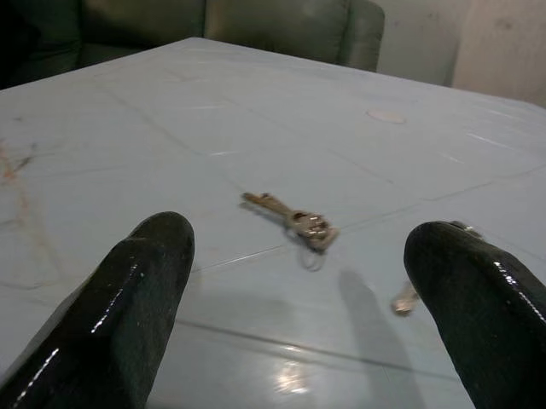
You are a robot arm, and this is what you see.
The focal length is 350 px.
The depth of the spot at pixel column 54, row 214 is 7 inches.
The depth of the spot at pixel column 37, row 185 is 8 inches.
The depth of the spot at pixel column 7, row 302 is 5 inches.
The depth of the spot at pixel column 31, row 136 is 10 inches.
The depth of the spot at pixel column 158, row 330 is 3 inches.
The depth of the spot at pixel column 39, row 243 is 6 inches.
